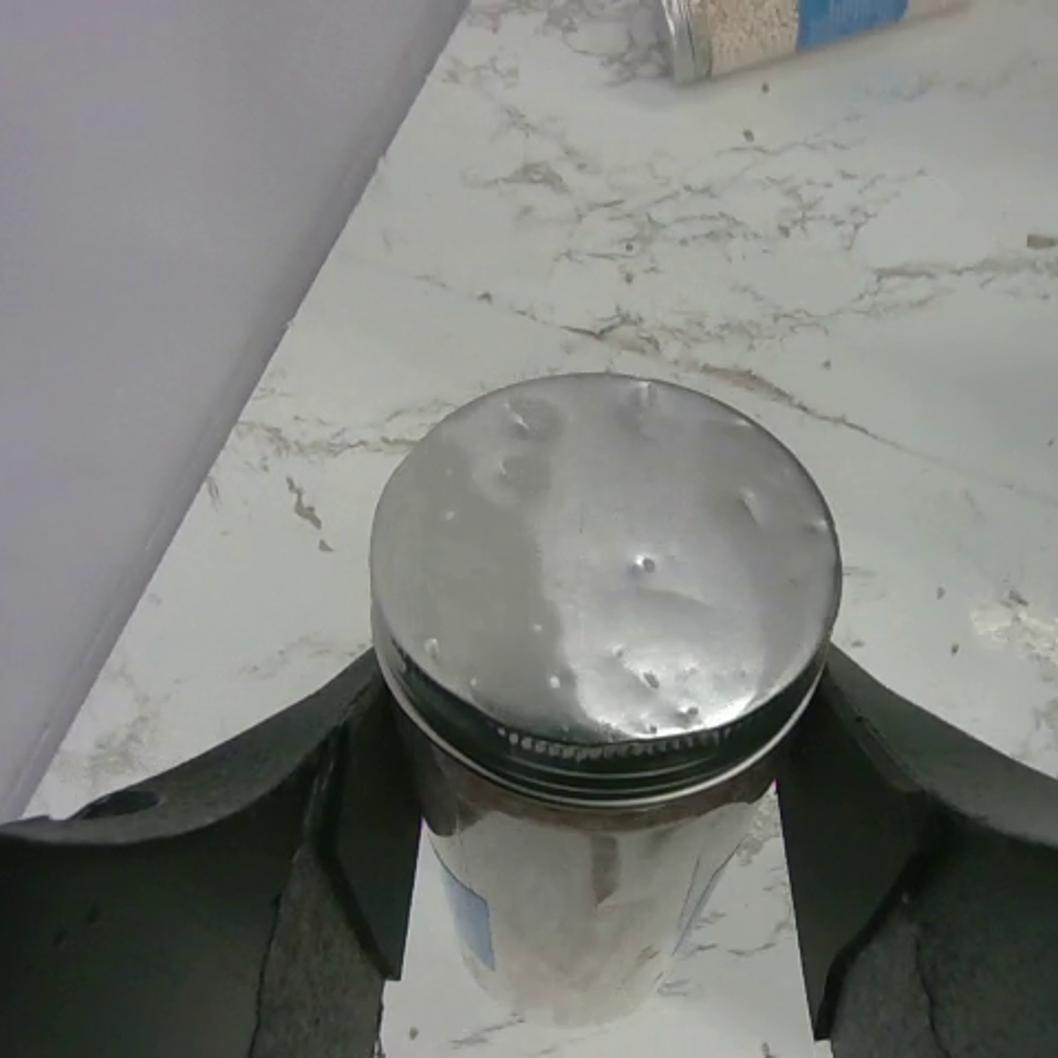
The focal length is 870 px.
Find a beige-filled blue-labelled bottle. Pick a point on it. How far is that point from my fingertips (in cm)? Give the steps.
Where the fingertips would meet: at (607, 640), depth ~ 14.9 cm
Beige-filled blue-labelled bottle: at (607, 556), depth ~ 10.2 cm
Ahead = object depth - fingertip depth = 10.2 - 14.9 = -4.7 cm
Right of the fingertips ~ 0.1 cm
Down from the fingertips ~ -1.6 cm
Total distance = sqrt(ahead**2 + right**2 + down**2) = sqrt((-4.7)**2 + 0.1**2 + (-1.6)**2) = 5.0 cm
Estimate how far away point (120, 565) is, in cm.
40.1
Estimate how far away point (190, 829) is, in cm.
6.5
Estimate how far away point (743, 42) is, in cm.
39.1
